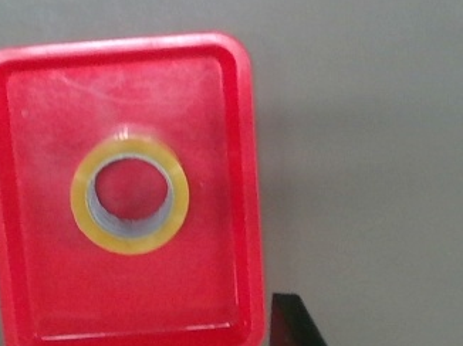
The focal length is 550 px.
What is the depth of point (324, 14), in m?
0.549
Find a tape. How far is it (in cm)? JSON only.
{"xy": [129, 246], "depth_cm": 52.2}
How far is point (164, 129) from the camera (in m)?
0.561
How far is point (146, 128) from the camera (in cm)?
56.1
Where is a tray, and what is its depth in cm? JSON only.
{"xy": [48, 302], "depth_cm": 57.9}
